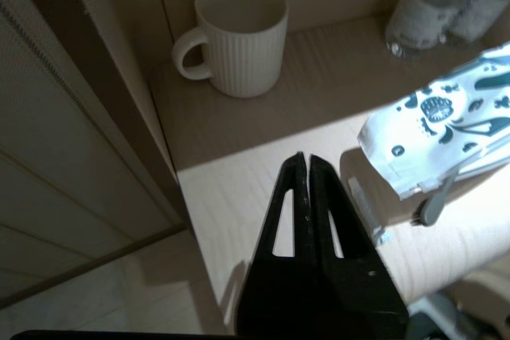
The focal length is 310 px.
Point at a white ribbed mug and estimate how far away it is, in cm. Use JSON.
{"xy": [243, 69], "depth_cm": 31.8}
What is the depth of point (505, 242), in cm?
32.8
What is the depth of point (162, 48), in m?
0.343
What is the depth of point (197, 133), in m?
0.332
